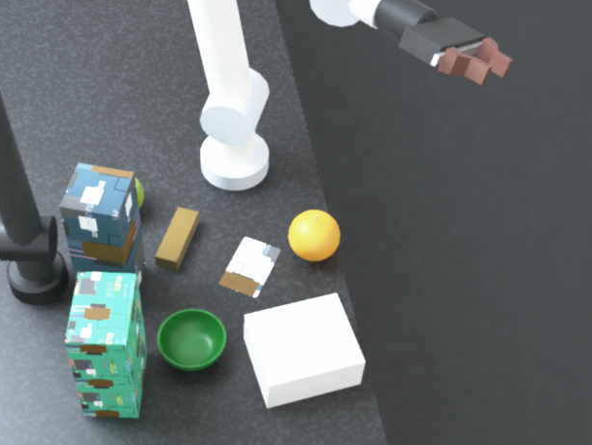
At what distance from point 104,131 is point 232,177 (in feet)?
0.737

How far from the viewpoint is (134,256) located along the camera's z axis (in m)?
1.145

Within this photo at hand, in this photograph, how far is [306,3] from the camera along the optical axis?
2570 millimetres

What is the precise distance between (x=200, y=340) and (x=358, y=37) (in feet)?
4.981

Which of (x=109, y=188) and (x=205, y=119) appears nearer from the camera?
(x=109, y=188)

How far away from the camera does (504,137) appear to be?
2.285 m

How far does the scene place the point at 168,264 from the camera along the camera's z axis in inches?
47.70

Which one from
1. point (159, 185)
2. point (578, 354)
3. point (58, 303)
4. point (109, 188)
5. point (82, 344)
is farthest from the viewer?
point (578, 354)

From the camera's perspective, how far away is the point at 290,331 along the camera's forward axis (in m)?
1.105

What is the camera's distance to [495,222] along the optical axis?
211.2 centimetres

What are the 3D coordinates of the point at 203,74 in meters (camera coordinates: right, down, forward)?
(-0.146, -0.234, 1.458)

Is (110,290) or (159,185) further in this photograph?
(159,185)

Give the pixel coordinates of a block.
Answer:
[177,238]

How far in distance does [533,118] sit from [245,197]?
1.251m

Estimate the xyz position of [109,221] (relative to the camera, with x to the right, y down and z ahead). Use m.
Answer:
(-0.211, -0.002, 1.040)

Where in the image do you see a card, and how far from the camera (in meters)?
[249, 267], 1.226 meters

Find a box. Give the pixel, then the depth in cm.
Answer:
[107, 344], 95.4 cm

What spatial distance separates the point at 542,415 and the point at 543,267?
14.40 inches

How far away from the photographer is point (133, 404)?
41.58 inches

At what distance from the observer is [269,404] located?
3.585 feet
